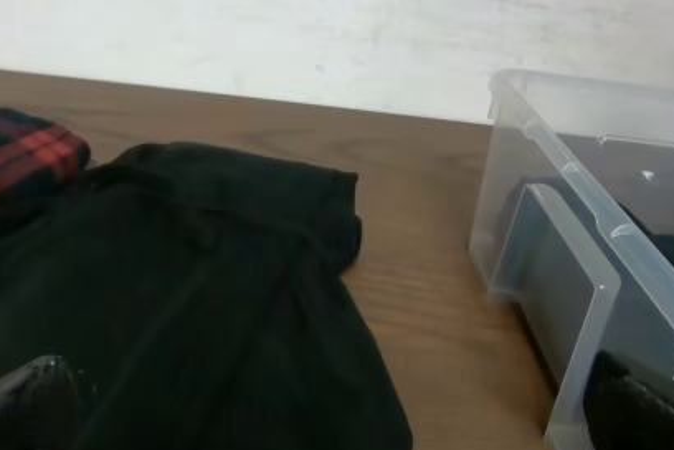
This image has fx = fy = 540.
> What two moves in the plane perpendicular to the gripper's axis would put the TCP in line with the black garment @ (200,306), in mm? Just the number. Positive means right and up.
-55, -89
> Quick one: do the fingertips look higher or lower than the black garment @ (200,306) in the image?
lower
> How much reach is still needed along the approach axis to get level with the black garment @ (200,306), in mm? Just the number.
133
